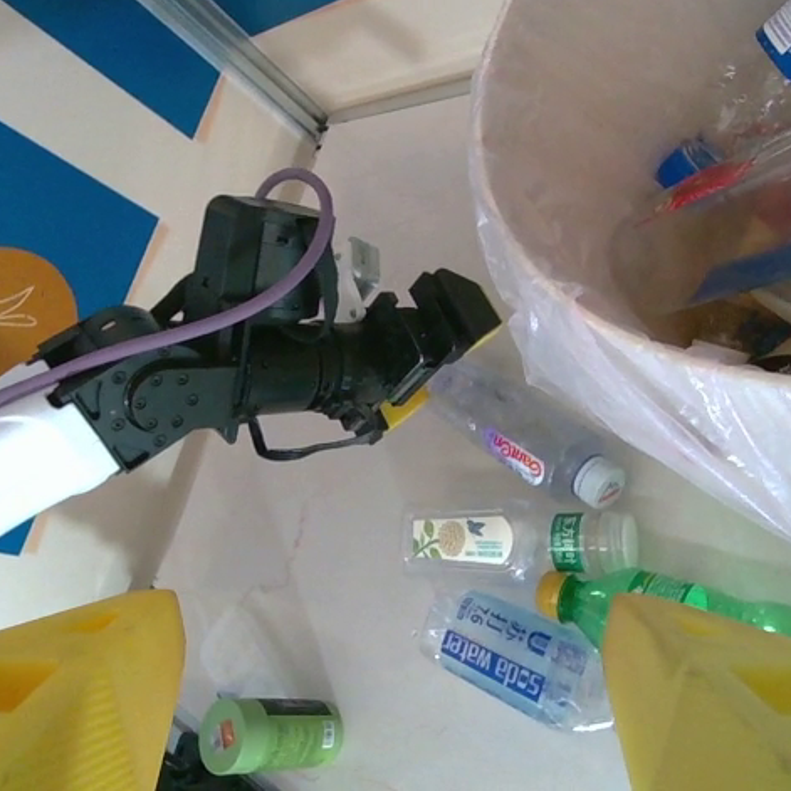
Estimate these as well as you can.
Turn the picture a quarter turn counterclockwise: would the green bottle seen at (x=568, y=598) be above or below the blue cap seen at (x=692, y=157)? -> below
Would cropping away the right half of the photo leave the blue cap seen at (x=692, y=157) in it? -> no
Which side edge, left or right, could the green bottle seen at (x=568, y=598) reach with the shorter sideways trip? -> right
